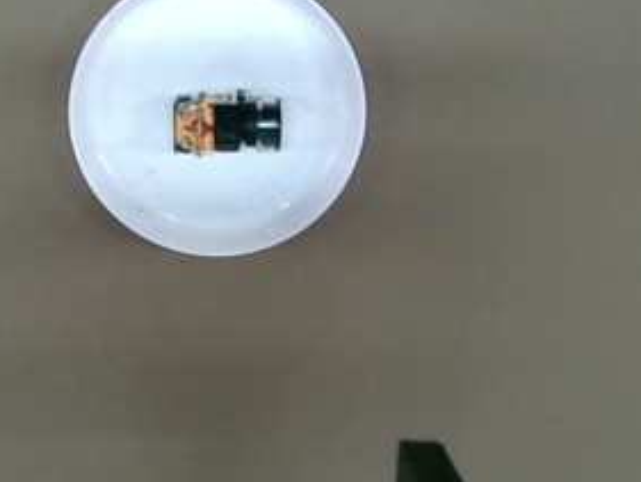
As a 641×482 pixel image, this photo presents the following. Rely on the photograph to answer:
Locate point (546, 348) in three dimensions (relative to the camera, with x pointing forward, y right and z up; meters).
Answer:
(0.640, 0.152, -0.071)

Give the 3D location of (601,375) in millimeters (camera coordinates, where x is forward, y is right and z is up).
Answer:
(652, 191, -91)

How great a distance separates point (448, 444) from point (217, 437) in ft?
0.532

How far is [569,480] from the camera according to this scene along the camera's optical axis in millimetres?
678

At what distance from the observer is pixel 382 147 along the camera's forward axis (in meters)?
0.577

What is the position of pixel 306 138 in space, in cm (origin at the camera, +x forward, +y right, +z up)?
(56.0, -0.9, 6.5)

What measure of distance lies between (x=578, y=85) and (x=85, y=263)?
0.339 meters

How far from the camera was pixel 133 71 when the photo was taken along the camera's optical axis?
0.531 metres

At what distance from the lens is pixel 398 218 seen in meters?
0.595

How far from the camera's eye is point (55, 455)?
0.626 meters

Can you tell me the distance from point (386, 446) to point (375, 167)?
203 millimetres

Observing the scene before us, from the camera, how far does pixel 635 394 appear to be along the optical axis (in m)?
0.660

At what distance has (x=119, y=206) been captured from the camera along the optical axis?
55.8 centimetres

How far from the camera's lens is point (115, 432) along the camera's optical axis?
2.050 ft

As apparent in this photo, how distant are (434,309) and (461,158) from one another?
0.106m

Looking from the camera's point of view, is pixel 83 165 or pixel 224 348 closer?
pixel 83 165

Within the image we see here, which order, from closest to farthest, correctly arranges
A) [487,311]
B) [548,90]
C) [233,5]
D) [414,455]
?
[414,455], [233,5], [548,90], [487,311]

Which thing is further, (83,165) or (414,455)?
(83,165)

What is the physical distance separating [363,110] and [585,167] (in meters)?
0.155

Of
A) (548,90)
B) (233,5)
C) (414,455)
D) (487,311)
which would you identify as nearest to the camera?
(414,455)

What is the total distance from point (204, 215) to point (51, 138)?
111 mm

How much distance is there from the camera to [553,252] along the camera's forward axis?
24.26 inches

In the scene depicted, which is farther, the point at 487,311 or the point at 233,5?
the point at 487,311
